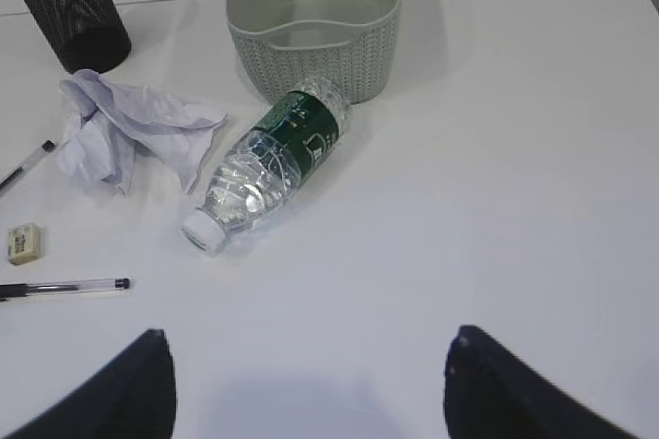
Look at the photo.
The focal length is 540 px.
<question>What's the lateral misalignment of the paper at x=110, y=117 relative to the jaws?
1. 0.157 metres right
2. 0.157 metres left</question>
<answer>2. 0.157 metres left</answer>
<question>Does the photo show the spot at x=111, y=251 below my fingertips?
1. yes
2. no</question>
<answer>2. no</answer>
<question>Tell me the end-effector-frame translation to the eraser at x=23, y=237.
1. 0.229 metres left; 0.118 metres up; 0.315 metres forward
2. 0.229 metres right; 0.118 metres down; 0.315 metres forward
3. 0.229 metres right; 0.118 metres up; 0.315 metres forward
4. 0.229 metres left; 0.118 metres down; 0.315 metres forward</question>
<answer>4. 0.229 metres left; 0.118 metres down; 0.315 metres forward</answer>
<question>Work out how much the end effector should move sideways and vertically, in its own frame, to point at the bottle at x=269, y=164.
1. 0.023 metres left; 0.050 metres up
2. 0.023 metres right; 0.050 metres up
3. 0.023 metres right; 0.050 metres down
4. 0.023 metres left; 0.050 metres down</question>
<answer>4. 0.023 metres left; 0.050 metres down</answer>
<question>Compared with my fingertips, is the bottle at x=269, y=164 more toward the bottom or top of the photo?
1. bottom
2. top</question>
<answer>2. top</answer>
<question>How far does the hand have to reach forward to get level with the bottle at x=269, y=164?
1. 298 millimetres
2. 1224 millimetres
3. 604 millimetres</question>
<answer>1. 298 millimetres</answer>
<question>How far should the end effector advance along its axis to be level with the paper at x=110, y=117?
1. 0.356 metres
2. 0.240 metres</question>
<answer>1. 0.356 metres</answer>
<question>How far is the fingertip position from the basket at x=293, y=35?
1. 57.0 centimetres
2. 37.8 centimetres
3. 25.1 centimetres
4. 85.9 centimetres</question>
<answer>2. 37.8 centimetres</answer>
